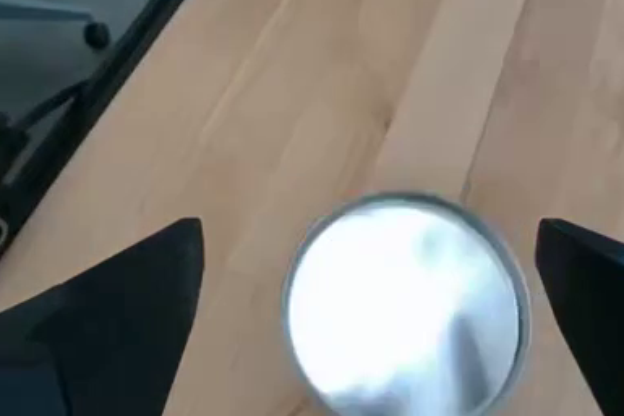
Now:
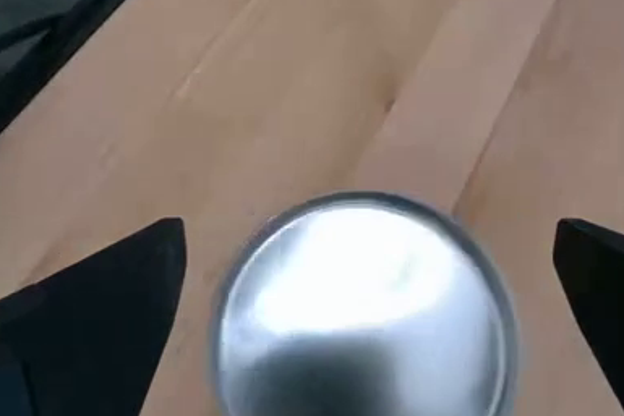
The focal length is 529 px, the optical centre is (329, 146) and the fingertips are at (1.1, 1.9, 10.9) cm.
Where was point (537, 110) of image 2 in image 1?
[517, 111]
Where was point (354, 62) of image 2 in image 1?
[351, 92]
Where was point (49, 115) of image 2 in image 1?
[86, 171]
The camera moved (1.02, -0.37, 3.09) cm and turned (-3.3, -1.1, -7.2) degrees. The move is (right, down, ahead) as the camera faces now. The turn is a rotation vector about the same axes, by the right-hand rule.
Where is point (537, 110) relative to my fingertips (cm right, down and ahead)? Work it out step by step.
In image 1: (517, 111)
Lens distortion: small
Without the rotation = (517, 111) rotated by (3.3, 1.1, 7.2) degrees = (534, 105)
Shift in y = 105 - 110 = -5 px, too small to triangulate
Depth by eye ~ 24.6 cm
Right of the camera = (x - centre x) * depth / focal length = (537 - 329) * 24.6 / 529 = 9.7 cm
Down from the camera = (y - centre y) * depth / focal length = (110 - 146) * 24.6 / 529 = -1.7 cm
From the fingertips = (right, down, depth) - fingertips = (9.7, -1.7, 24.6) - (1.1, 1.9, 10.9) = (8.6, -3.6, 13.7) cm
Between the fingers? no
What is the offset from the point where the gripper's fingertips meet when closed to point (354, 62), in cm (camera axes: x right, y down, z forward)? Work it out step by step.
In image 1: (351, 92)
Lens distortion: small
Without the rotation = (351, 92) rotated by (3.3, 1.1, 7.2) degrees = (370, 65)
Shift in x = 370 - 354 = 16 px
Pixels from centre = 370 - 329 = 41 px
Depth = (focal length * move right - pixels from centre * move ahead) / shift = (529 * 1.02 - 41 * 3.09) / 16 = (539.58 - 126.69) / 16 = 412.89 / 16 = 25.8 cm
Right of the camera = (x - centre x) * depth / focal length = (354 - 329) * 25.8 / 529 = 1.2 cm
Down from the camera = (y - centre y) * depth / focal length = (62 - 146) * 25.8 / 529 = -4.1 cm
From the fingertips = (right, down, depth) - fingertips = (1.2, -4.1, 25.8) - (1.1, 1.9, 10.9) = (0.1, -6.0, 14.9) cm
Between the fingers? no
